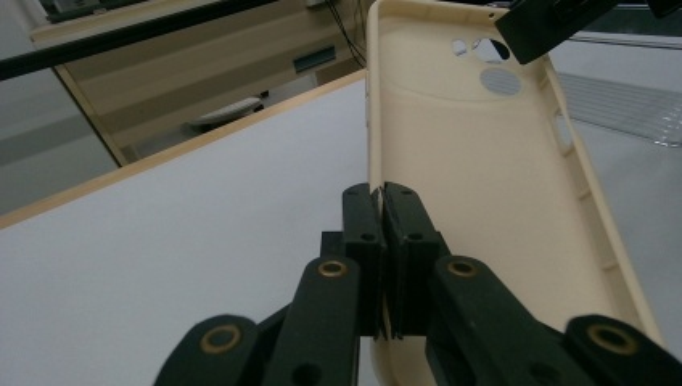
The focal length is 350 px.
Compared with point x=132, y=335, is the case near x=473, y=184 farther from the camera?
no
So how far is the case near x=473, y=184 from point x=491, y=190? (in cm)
That's roughly 0.7 centimeters.
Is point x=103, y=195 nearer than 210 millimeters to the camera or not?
no
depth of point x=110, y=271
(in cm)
Maybe 27.3 centimeters.
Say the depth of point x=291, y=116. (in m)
The depth is 0.453 meters.
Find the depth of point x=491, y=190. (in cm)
12.9 centimeters, roughly.
